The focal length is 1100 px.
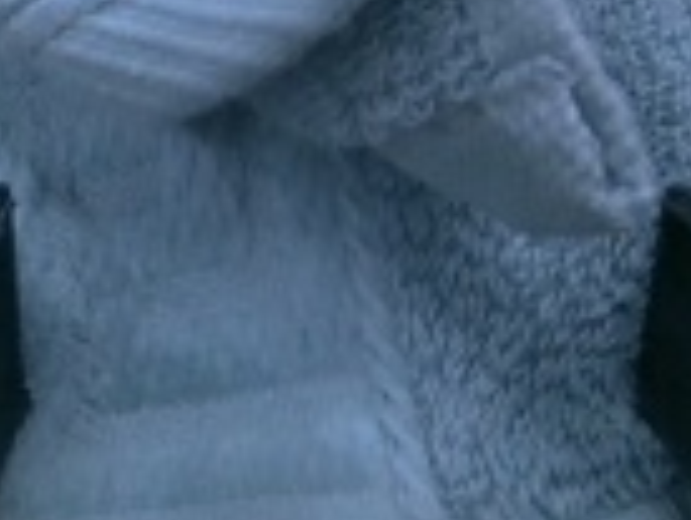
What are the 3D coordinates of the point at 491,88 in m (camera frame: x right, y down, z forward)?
(0.010, -0.013, 0.081)

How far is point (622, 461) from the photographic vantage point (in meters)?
0.093

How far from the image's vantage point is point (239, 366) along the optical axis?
0.300 ft

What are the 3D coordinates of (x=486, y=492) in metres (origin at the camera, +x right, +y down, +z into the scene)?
(0.011, 0.018, 0.090)

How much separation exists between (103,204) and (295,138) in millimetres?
18

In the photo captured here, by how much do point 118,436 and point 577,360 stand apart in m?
0.039

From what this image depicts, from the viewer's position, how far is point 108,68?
79mm

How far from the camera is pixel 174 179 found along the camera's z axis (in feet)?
0.307

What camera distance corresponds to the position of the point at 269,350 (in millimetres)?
92

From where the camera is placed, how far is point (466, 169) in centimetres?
8.8

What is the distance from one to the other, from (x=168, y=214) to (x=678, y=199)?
1.65 inches

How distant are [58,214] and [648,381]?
0.052 m

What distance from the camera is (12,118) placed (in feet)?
0.313

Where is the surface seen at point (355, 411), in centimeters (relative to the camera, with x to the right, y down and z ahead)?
(0.1, 1.2, 9.0)

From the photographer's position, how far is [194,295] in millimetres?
92

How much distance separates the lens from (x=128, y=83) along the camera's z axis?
0.262 ft

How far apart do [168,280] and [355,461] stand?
0.022 meters
